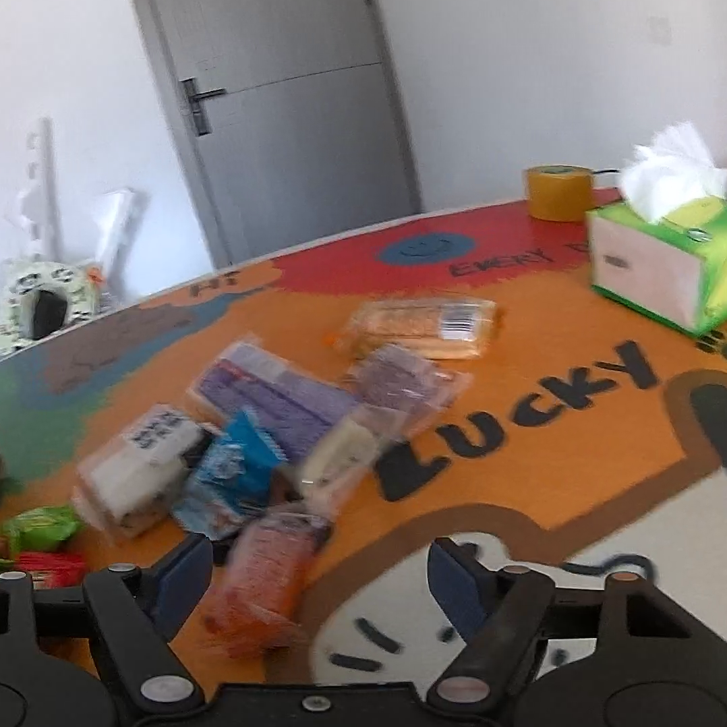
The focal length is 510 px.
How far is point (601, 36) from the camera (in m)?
0.598
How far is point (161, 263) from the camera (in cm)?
179.4
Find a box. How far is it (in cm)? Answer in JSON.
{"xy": [690, 270], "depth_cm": 21.7}
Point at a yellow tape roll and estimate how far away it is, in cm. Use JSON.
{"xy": [558, 190], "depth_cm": 43.0}
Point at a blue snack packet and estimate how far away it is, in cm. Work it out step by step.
Position in the image: (228, 489)
Edge pixels: (202, 460), (268, 504)
Apparent size = sqrt((268 - 202)**2 + (504 - 460)**2) = 79 px
True size ~ 3.3 cm
Depth = focal length * true size / apparent size = 510 * 3.3 / 79 = 21.3 cm
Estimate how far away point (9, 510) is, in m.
0.265
